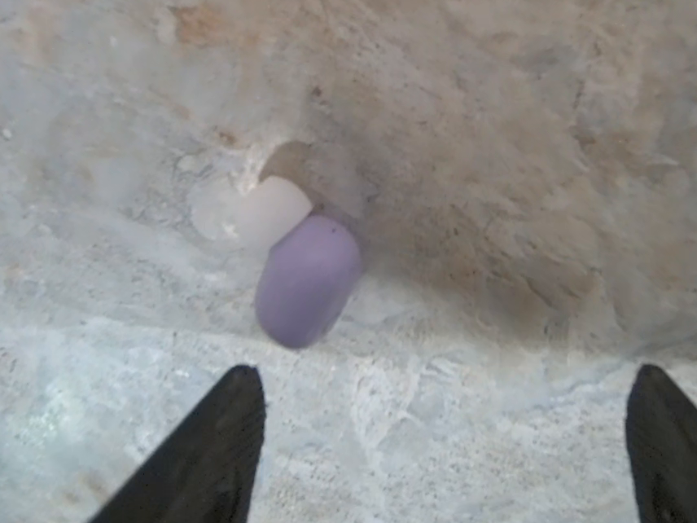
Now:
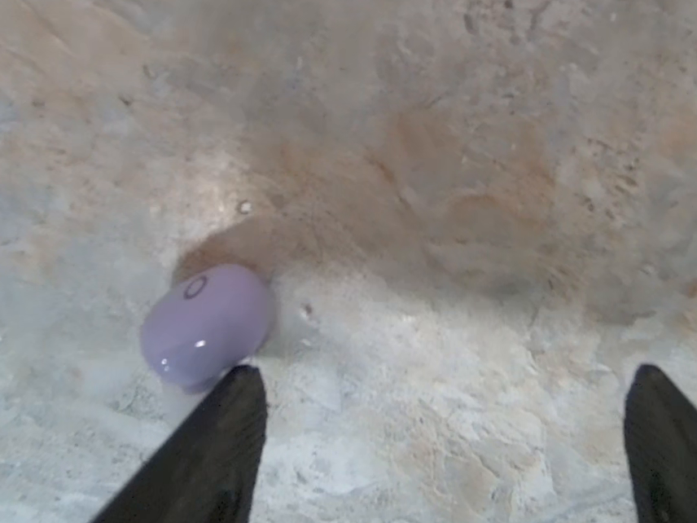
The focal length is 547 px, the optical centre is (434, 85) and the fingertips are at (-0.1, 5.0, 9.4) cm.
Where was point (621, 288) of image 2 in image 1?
[686, 52]
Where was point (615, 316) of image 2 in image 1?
[680, 90]
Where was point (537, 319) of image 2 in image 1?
[584, 97]
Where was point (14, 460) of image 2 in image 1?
[37, 277]
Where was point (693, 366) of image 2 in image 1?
out of view
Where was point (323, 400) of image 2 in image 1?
[345, 205]
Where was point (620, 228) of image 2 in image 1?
out of view
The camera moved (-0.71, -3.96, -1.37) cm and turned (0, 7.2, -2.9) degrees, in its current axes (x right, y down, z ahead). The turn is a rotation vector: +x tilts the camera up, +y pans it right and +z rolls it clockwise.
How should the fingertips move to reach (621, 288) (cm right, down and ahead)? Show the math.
Same point in image 1: (686, 52)
Lens distortion: small
With the camera's turn undone = (686, 52) rotated by (0, -7.2, 2.9) degrees = (608, 64)
Shift in y = 64 - 288 = -224 px
Pixels from centre = 64 - 85 = -21 px
Depth = (focal length * move down - pixels from centre * move ahead) / shift = (547 * (-3.96) - (-21) * (-1.37)) / (-224) = (-2166.12 - 28.77) / (-224) = -2194.89 / (-224) = 9.8 cm
Right of the camera ≈ 3.4 cm
Down from the camera ≈ 3.4 cm
From the fingertips = (right, down, depth) - fingertips = (3.4, 3.4, 9.8) - (-0.1, 5.0, 9.4) = (3.5, -1.6, 0.4) cm
If I closed now, would that point be between the fingertips? maybe
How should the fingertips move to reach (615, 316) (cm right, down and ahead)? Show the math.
Same point in image 1: (680, 90)
Lens distortion: small
With the camera's turn undone = (680, 90) rotated by (0, -7.2, 2.9) degrees = (601, 100)
Shift in y = 100 - 316 = -216 px
Pixels from centre = 100 - 85 = 15 px
Depth = (focal length * move down - pixels from centre * move ahead) / shift = (547 * (-3.96) - 15 * (-1.37)) / (-216) = (-2166.12 - (-20.55)) / (-216) = -2145.57 / (-216) = 9.9 cm
Right of the camera ≈ 3.3 cm
Down from the camera ≈ 3.9 cm
From the fingertips = (right, down, depth) - fingertips = (3.3, 3.9, 9.9) - (-0.1, 5.0, 9.4) = (3.4, -1.1, 0.5) cm
If I closed now, would that point be between the fingertips? maybe
